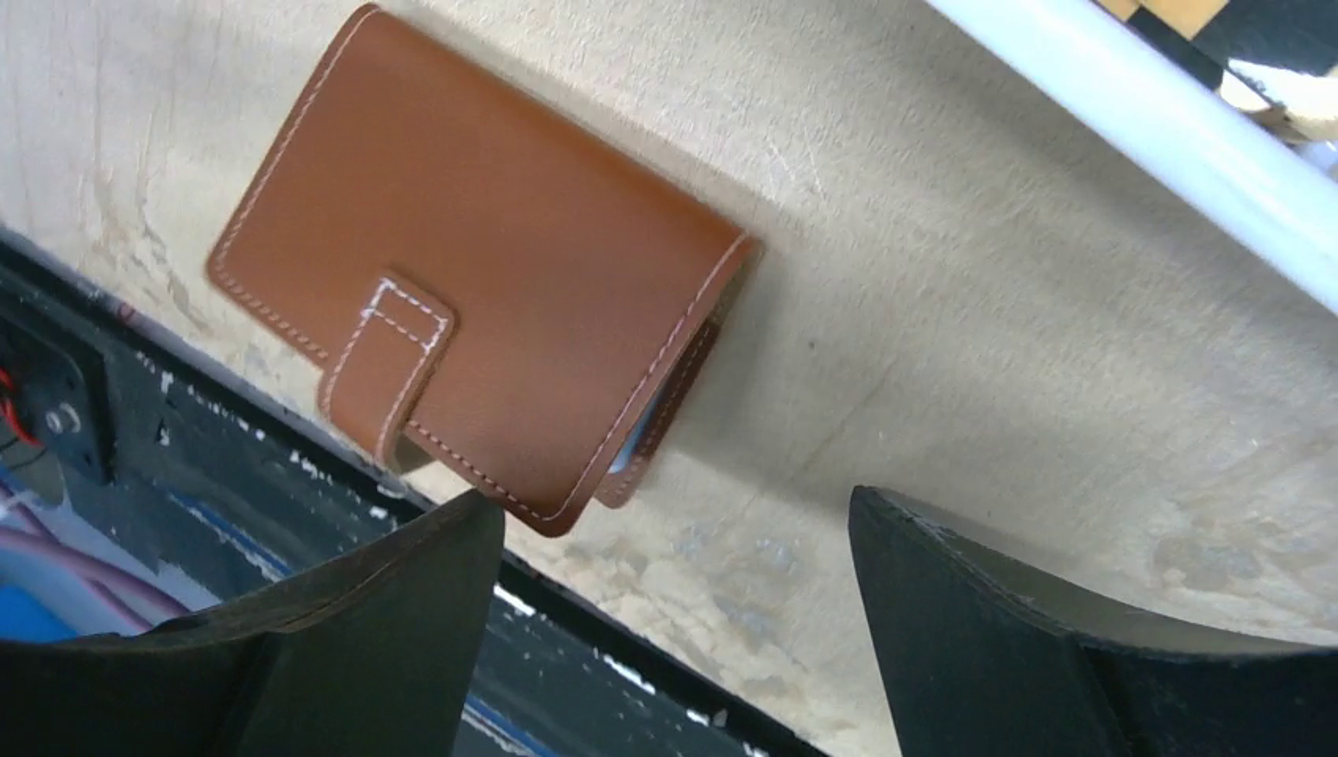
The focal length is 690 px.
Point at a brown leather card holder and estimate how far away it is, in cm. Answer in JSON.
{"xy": [475, 261], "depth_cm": 13.8}
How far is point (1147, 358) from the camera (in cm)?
11.8
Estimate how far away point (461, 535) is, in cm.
11.7
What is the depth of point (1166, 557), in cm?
12.9
